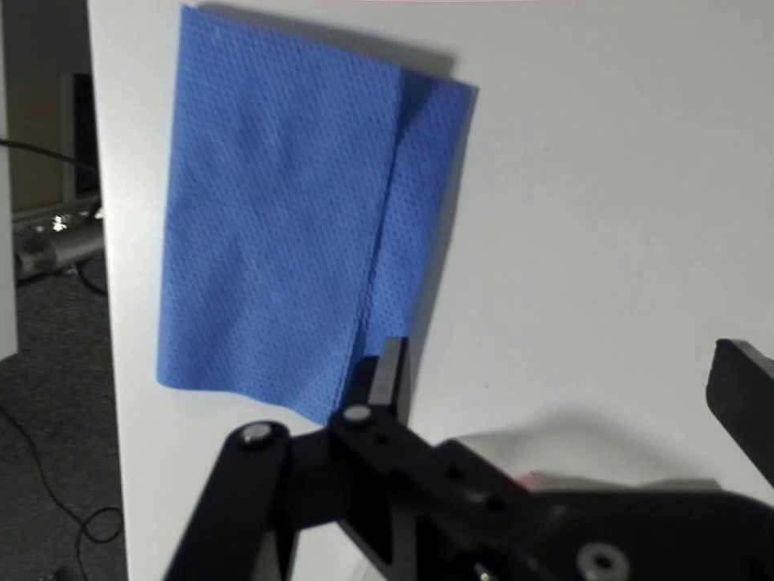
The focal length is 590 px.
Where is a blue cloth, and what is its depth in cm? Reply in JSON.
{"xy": [318, 130], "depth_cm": 26.9}
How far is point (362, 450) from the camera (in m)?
0.106
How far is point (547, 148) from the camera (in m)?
0.271
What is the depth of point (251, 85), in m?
0.264
